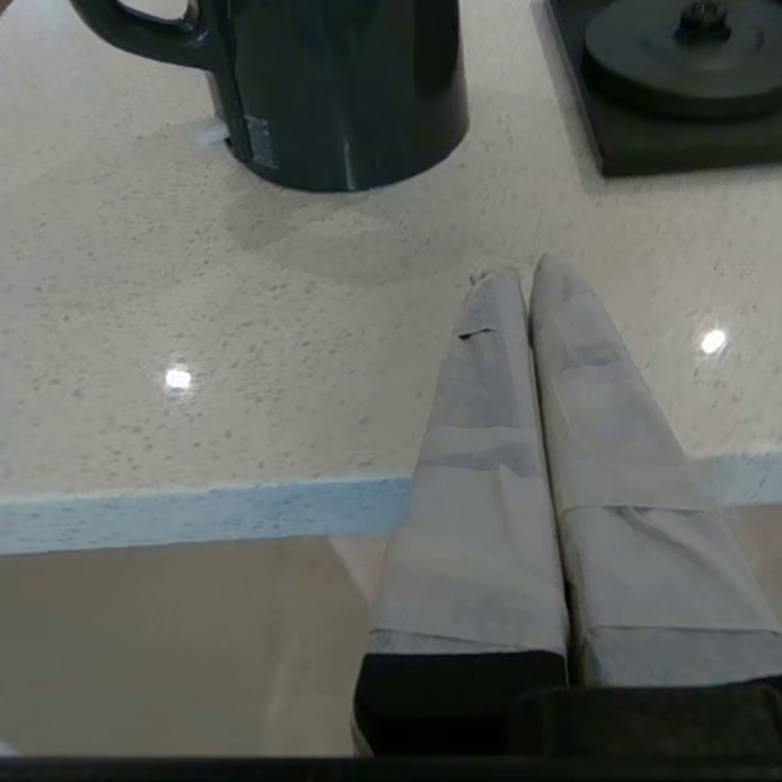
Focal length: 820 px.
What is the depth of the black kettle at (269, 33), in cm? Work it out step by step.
Real size ≈ 17.0 cm
Edge pixels: (97, 33), (459, 33)
Size in pixels = 459 - 97 = 362 px
Depth = focal length · real size / size in pixels = 820 · 17.0 / 362 = 38.5 cm
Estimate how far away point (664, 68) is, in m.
0.470
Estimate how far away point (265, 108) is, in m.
0.396
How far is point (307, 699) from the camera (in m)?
1.123
